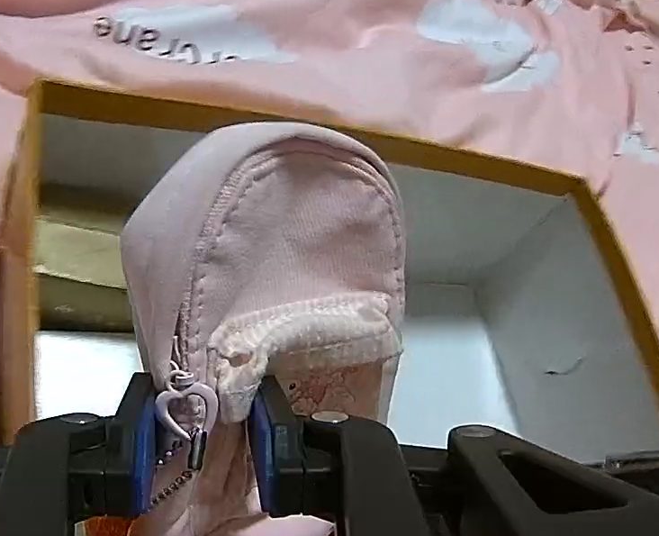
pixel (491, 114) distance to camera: 595mm
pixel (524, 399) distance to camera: 395mm
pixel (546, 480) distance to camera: 90mm
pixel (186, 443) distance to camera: 125mm
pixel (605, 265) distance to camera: 351mm
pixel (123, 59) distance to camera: 382mm
